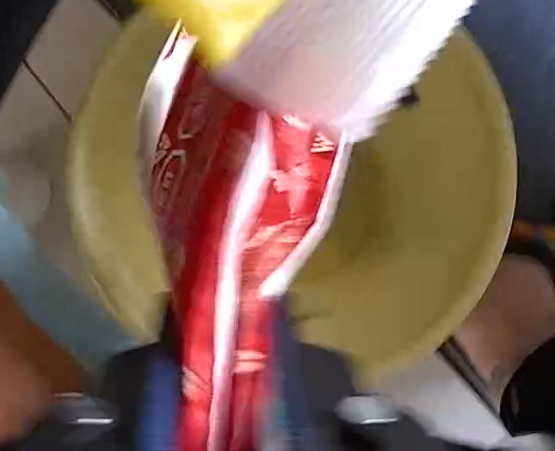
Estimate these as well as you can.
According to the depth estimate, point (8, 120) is 44 cm from the camera.
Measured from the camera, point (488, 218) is 28 cm away.
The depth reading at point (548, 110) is 49 cm.
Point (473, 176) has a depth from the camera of 29 cm.
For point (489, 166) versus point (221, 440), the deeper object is point (489, 166).
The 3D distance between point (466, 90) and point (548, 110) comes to 31 cm.
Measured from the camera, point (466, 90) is 25 cm away.
